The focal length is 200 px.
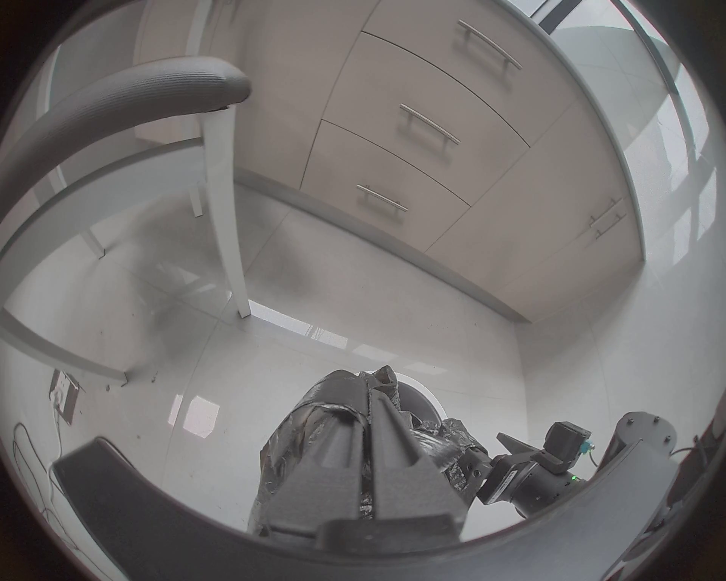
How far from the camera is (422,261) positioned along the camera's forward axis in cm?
75.2

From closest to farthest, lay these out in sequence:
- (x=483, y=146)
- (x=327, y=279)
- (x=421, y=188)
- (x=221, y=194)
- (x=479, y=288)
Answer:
(x=221, y=194) → (x=483, y=146) → (x=421, y=188) → (x=327, y=279) → (x=479, y=288)

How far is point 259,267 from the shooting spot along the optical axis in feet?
1.622

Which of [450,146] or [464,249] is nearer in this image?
[450,146]

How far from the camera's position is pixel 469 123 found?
31.2cm

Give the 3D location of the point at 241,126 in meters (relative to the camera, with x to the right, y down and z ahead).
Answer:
(-0.332, -0.451, 0.382)

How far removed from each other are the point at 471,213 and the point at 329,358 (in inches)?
21.65

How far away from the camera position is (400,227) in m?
0.587

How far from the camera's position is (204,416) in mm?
281

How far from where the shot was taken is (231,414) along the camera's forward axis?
0.310 m

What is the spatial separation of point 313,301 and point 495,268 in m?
0.634

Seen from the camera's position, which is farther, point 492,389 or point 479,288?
point 479,288

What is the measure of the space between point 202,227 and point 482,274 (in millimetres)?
956

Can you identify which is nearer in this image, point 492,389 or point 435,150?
point 435,150

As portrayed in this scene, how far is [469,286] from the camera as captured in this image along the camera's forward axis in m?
0.808

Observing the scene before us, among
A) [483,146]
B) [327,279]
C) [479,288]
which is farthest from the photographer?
[479,288]

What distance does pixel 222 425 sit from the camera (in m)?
0.289

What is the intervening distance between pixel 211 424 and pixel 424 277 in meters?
0.804

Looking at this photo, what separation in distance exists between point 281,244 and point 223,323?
28.5 cm

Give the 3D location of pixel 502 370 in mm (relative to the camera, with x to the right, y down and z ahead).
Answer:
(634, 358, 729)

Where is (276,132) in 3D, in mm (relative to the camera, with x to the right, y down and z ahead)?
(-223, -415, 397)

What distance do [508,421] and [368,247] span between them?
93.5cm

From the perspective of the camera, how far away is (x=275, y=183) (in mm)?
575
